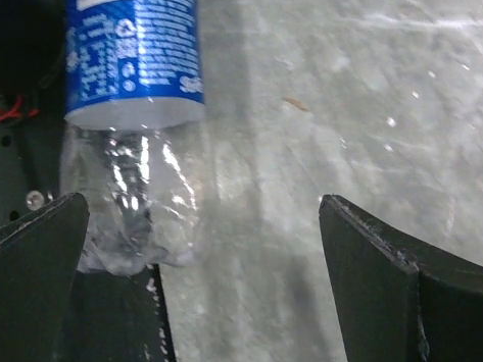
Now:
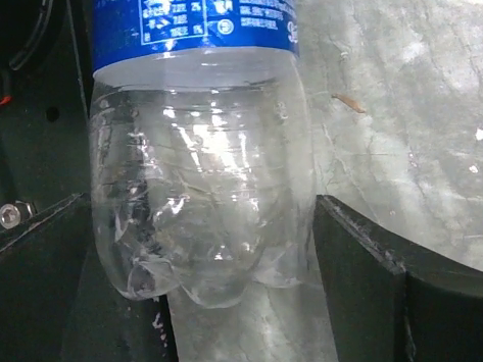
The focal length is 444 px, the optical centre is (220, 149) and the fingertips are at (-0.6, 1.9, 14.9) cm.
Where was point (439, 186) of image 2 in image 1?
[364, 162]
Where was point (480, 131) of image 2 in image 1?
[391, 119]
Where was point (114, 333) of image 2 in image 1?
[116, 300]
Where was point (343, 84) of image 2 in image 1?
[291, 90]
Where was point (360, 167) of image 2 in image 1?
[305, 151]
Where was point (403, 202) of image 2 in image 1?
[339, 176]
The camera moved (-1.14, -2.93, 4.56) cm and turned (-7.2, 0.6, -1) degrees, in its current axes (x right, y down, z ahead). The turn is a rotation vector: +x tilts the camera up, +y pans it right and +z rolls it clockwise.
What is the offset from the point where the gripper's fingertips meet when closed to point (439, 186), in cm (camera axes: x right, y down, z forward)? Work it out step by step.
Same point in image 1: (364, 162)
Lens distortion: small
Without the rotation = (364, 162) rotated by (7.2, -0.6, 1) degrees = (360, 109)
Disparity in x = 360 - 439 = -79 px
Pixels from centre = 360 - 220 = 140 px
Depth = (focal length * move right - pixels from centre * move ahead) / disparity = (444 * (-1.14) - 140 * 4.56) / (-79) = (-506.16 - 638.4) / (-79) = -1144.56 / (-79) = 14.5 cm
Right of the camera = (x - centre x) * depth / focal length = (439 - 220) * 14.5 / 444 = 7.2 cm
Down from the camera = (y - centre y) * depth / focal length = (186 - 149) * 14.5 / 444 = 1.2 cm
Offset = (right, down, depth) - fingertips = (7.2, 1.2, 14.5) - (-0.6, 1.9, 14.9) = (7.8, -0.7, -0.4) cm
Would the fingertips close on that exact spot? no
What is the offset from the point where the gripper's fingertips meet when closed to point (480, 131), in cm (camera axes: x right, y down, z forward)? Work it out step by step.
Same point in image 1: (391, 119)
Lens distortion: small
Without the rotation = (391, 119) rotated by (7.2, -0.6, 1) degrees = (389, 65)
Disparity in x = 389 - 480 = -91 px
Pixels from centre = 389 - 220 = 169 px
Depth = (focal length * move right - pixels from centre * move ahead) / disparity = (444 * (-1.14) - 169 * 4.56) / (-91) = (-506.16 - 770.64) / (-91) = -1276.8 / (-91) = 14.0 cm
Right of the camera = (x - centre x) * depth / focal length = (480 - 220) * 14.0 / 444 = 8.2 cm
Down from the camera = (y - centre y) * depth / focal length = (131 - 149) * 14.0 / 444 = -0.6 cm
Offset = (right, down, depth) - fingertips = (8.2, -0.6, 14.0) - (-0.6, 1.9, 14.9) = (8.8, -2.5, -0.9) cm
Would the fingertips close on that exact spot? no
